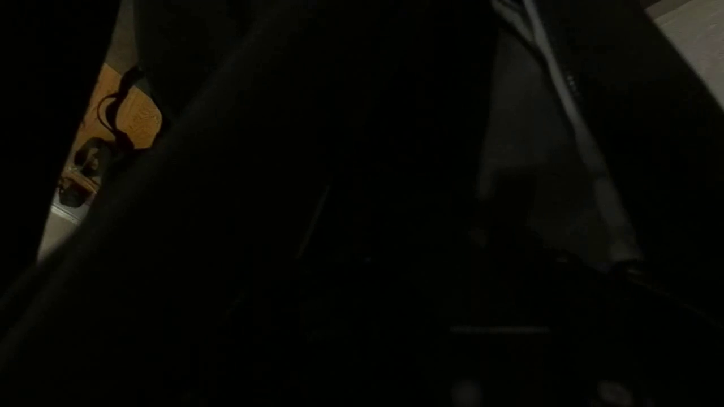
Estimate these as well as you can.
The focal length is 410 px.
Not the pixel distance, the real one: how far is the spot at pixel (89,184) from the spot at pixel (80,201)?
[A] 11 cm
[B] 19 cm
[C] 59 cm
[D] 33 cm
B

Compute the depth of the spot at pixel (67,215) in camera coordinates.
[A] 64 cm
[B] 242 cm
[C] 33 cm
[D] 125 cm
B

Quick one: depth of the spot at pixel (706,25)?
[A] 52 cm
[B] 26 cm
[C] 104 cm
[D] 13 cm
B

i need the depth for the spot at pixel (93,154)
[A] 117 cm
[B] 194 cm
B

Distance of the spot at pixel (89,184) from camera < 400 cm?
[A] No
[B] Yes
B

